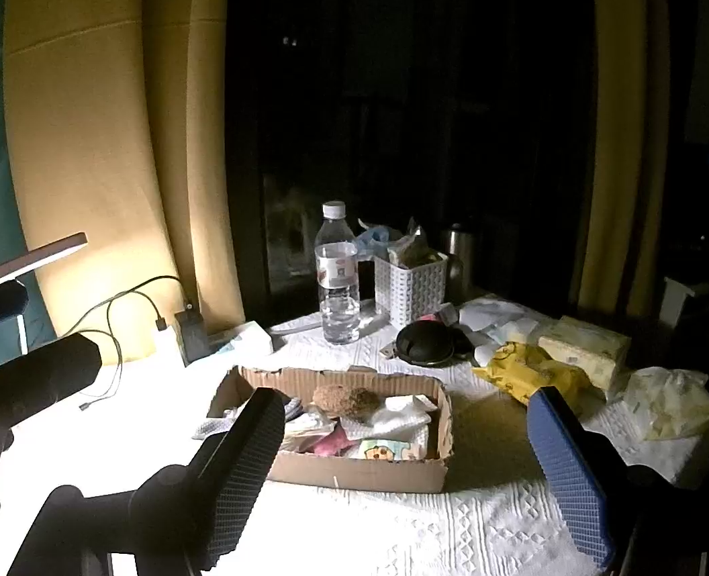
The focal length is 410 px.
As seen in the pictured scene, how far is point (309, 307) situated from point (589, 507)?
724mm

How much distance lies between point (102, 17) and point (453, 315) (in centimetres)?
67.9

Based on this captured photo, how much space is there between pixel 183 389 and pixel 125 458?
0.487ft

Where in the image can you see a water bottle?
(338,285)

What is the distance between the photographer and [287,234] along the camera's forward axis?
0.74 m

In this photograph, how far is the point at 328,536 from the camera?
0.36 m

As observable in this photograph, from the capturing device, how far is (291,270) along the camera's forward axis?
0.81 m

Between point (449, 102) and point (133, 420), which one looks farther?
point (449, 102)

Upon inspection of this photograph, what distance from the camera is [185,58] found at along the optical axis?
1.388 feet

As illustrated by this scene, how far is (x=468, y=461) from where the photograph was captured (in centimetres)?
43.6

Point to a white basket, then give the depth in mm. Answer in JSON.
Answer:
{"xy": [414, 289], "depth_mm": 669}

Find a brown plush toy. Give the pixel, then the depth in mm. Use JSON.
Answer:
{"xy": [344, 400], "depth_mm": 434}

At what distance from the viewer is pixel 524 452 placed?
436 millimetres

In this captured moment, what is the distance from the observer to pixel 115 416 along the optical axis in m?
0.49

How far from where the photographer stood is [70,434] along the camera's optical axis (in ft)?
1.42

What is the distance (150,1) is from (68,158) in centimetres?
20.9

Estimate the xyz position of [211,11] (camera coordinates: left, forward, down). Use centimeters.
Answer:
(17.6, 38.0, -31.5)

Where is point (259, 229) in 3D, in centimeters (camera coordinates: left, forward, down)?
(16.1, 67.8, -9.7)

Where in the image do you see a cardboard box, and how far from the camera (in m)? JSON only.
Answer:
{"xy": [357, 472], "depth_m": 0.381}

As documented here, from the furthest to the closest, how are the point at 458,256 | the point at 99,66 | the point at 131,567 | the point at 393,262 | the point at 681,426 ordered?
the point at 458,256, the point at 393,262, the point at 681,426, the point at 99,66, the point at 131,567

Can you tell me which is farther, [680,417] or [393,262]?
[393,262]
